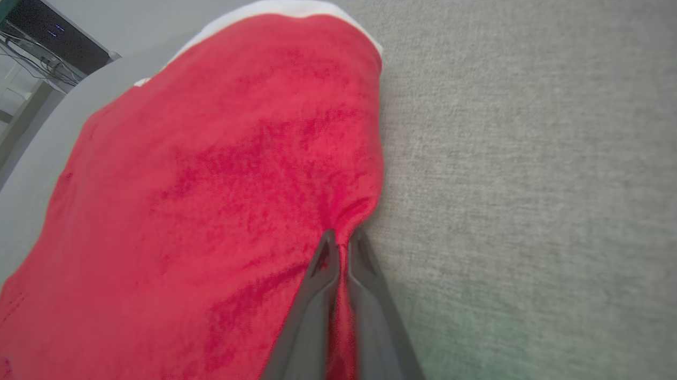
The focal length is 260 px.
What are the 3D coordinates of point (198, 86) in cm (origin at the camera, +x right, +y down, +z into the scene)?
(-5.8, -4.3, 11.1)

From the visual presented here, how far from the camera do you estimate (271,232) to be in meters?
0.095

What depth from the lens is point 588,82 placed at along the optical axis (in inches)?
3.74

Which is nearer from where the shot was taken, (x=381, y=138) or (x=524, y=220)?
(x=524, y=220)

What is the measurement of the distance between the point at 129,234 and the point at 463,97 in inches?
5.79

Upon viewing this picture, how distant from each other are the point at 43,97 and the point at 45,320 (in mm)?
2478

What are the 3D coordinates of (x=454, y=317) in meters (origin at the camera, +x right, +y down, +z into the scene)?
(0.035, 0.038, 0.076)

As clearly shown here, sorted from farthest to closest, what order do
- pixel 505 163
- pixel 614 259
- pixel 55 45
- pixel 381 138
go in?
pixel 55 45 > pixel 381 138 > pixel 505 163 > pixel 614 259

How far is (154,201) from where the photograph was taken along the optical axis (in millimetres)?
105

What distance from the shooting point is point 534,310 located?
0.070 m

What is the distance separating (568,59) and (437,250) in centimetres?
9.2

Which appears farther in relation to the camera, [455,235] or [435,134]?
[435,134]

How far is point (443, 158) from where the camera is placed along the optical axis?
0.102 meters

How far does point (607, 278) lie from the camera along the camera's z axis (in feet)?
0.219

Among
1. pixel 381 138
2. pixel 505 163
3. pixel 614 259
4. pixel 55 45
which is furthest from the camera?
pixel 55 45

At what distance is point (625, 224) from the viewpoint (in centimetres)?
7.1

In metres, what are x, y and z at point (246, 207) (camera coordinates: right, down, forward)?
(-0.035, 0.007, 0.099)

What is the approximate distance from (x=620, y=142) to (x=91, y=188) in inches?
7.94

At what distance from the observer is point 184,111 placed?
110 millimetres

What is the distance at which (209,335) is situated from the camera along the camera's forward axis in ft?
0.273

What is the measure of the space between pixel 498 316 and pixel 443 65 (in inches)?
4.17

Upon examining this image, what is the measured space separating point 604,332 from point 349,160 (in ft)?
0.282

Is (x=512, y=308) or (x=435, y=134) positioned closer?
(x=512, y=308)
